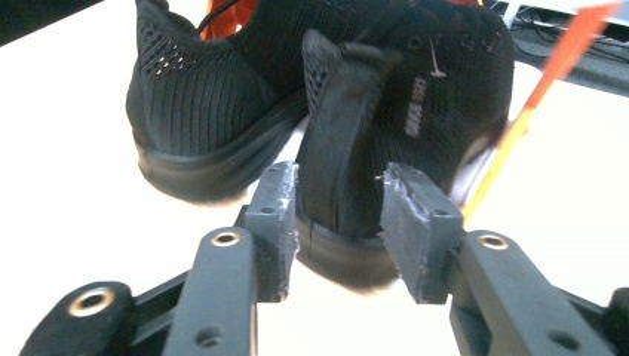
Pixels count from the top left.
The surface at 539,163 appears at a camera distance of 24.4 centimeters.
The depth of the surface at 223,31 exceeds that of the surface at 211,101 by 8.8 centimeters.
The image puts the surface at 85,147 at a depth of 27.7 centimeters.
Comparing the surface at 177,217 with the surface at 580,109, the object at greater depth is the surface at 580,109.
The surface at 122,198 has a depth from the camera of 24.1 centimeters.
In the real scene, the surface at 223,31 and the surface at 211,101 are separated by 12.0 centimeters, point to point.
